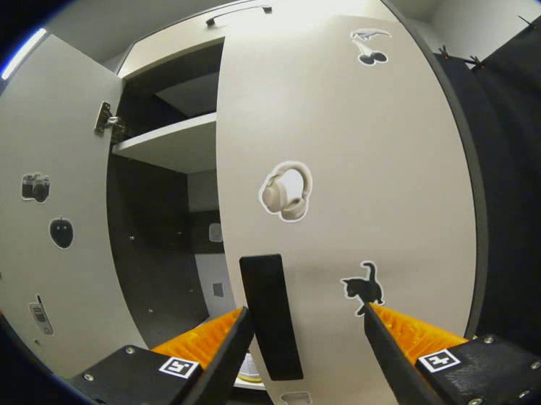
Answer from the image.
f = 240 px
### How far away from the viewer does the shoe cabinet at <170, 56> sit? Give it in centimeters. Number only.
28.9

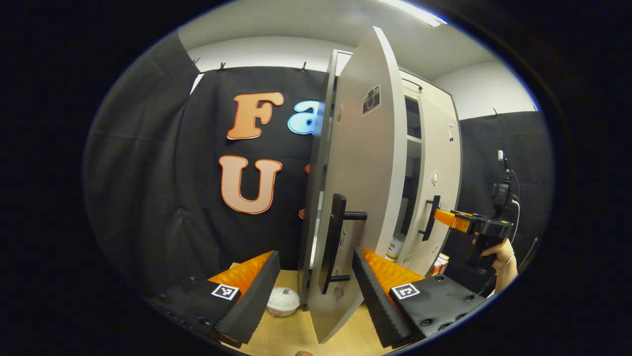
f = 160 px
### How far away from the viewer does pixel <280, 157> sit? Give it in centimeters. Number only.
69.9

